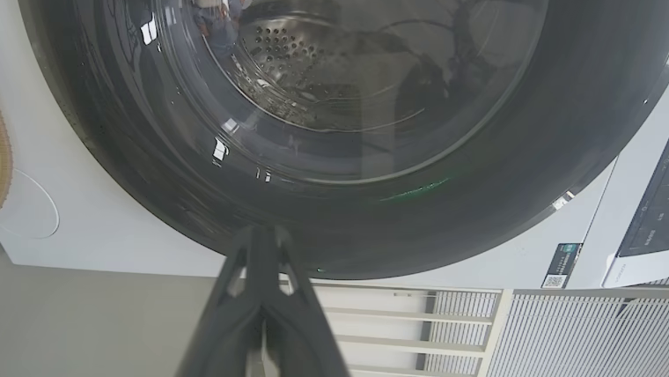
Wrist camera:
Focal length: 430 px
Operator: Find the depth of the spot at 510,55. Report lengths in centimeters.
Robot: 32.6cm
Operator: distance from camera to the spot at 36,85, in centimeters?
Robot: 35.5cm
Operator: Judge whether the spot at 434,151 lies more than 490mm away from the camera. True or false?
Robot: false
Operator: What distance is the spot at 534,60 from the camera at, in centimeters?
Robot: 32.5cm
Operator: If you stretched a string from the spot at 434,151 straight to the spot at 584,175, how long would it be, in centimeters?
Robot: 10.8cm
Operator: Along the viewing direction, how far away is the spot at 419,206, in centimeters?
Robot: 39.2cm
